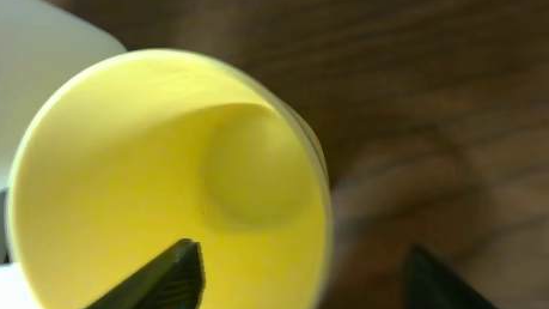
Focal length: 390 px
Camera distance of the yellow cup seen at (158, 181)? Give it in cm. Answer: Looks like 14 centimetres.
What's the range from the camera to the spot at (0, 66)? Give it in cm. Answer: Its depth is about 10 centimetres.
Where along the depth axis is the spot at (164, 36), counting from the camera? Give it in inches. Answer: Roughly 7 inches from the viewpoint.
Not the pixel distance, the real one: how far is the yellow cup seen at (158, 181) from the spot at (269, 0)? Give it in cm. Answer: Looks like 9 centimetres.
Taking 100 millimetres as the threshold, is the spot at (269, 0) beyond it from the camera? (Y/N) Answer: Y
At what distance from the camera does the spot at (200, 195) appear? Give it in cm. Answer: Roughly 17 centimetres from the viewpoint.
